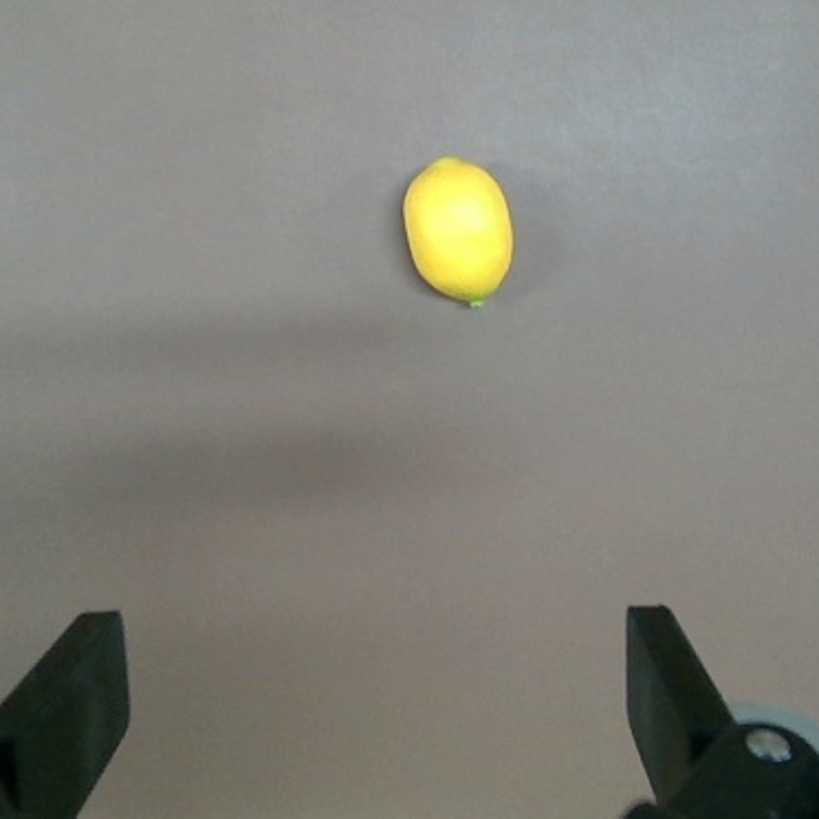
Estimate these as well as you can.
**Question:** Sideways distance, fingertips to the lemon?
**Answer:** right: 26mm

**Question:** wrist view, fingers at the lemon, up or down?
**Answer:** up

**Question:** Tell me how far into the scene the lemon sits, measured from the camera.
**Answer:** 482mm

